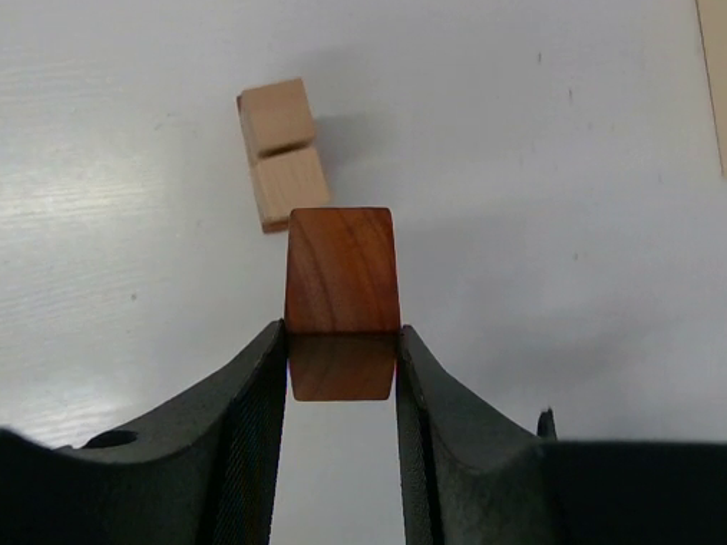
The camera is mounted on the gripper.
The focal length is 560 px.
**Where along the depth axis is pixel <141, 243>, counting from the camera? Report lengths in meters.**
Roughly 0.362 meters.

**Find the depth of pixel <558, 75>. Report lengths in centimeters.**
It's 41.4 centimeters away.

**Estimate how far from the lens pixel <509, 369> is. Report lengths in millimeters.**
Approximately 427 millimeters.

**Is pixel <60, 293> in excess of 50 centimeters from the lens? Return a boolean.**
False

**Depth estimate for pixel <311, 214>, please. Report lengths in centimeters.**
15.9 centimeters.

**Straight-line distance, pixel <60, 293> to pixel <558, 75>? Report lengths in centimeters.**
Straight line: 37.8 centimeters.

